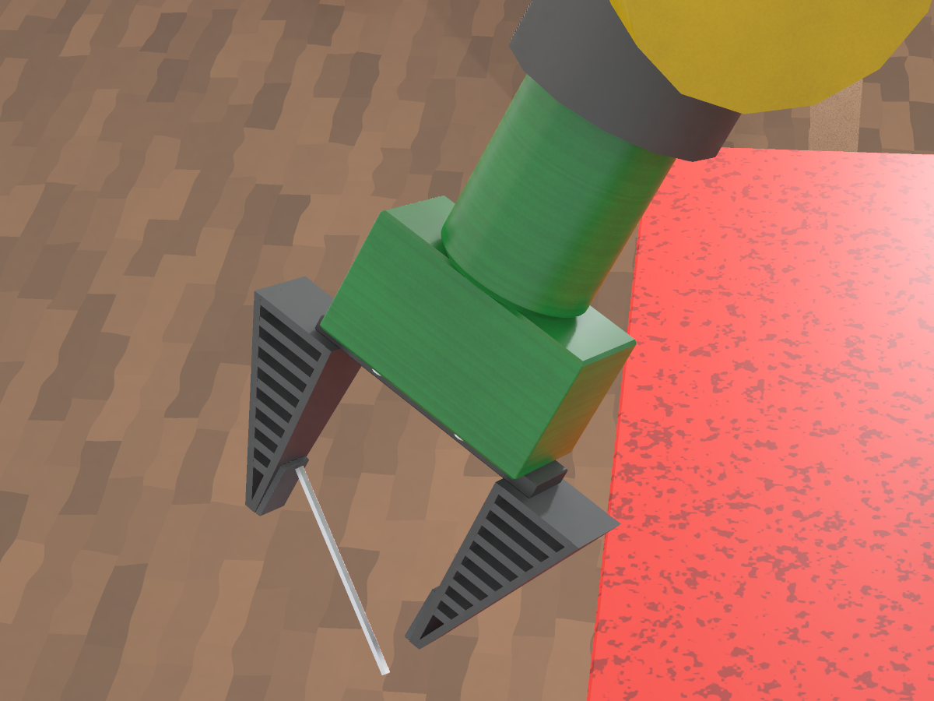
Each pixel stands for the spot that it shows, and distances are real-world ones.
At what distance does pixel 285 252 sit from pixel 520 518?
2.482 m

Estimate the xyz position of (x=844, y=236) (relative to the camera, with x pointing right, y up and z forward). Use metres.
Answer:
(0.260, 0.079, 1.650)

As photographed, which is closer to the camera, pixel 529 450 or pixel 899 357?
pixel 529 450

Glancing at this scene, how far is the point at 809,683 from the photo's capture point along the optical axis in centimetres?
128.2

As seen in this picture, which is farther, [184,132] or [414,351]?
[184,132]

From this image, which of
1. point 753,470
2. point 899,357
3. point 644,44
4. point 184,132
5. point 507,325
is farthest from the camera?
point 184,132

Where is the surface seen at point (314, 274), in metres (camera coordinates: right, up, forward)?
(-0.201, 0.100, 3.156)

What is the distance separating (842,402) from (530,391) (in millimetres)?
799

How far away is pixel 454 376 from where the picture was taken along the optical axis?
2.406ft

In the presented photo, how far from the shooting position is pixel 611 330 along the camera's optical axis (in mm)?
742

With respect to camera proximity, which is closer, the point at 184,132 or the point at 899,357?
the point at 899,357

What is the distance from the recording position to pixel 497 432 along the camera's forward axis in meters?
0.730

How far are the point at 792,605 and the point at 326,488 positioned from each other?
1.483 metres

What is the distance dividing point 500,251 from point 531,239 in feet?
0.034

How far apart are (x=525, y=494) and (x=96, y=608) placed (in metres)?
1.934

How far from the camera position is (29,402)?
9.629 feet

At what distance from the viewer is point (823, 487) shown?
142.1 cm

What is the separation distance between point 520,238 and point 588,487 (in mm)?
2069

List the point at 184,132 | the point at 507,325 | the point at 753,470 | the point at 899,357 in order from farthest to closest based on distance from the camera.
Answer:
the point at 184,132 > the point at 899,357 > the point at 753,470 > the point at 507,325

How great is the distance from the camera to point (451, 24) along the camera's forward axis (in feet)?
12.271

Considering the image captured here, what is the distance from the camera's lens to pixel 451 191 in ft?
10.901

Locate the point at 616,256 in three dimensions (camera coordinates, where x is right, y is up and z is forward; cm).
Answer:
(4.5, 2.8, 72.5)

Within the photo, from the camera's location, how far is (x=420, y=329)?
73.6 centimetres
